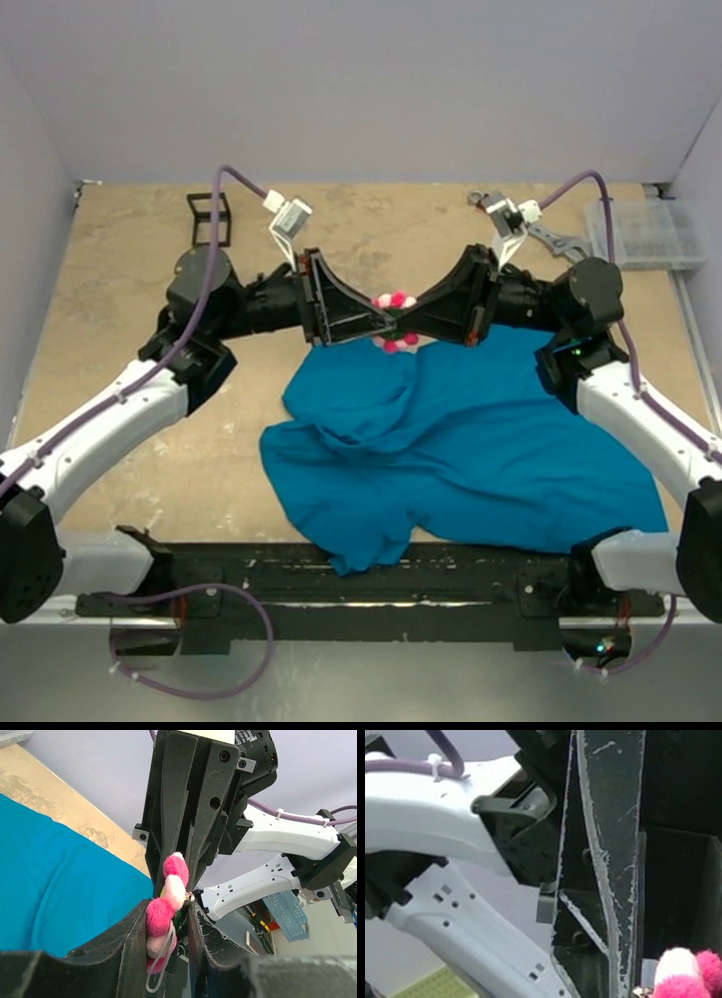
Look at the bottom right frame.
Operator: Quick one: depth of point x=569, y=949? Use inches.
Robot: 8.2 in
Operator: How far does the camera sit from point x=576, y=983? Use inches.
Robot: 7.6 in
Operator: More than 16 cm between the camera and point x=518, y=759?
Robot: yes
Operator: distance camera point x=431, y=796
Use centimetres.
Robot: 41.1 cm
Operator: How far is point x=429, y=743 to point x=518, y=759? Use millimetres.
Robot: 504 mm
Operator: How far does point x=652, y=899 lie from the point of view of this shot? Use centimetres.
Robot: 21.2 cm
